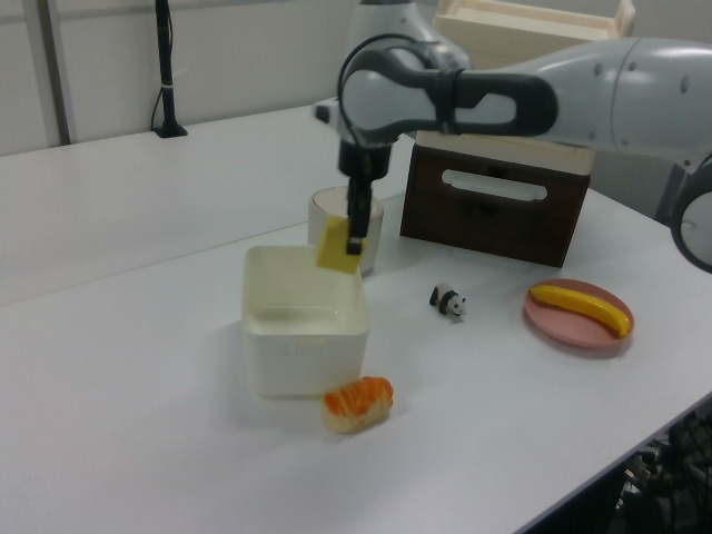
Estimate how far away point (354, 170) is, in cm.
94.3
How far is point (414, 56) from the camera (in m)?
0.777
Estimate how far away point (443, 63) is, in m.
0.795
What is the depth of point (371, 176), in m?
0.946
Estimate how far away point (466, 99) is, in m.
0.693
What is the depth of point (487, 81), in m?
0.679
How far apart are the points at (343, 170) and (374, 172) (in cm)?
4.5
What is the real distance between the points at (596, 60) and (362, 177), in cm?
37.8
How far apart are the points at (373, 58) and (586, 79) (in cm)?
23.2
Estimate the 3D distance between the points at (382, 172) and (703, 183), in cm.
46.4
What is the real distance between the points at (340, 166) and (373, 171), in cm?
4.9
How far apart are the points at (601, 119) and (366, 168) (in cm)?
36.2
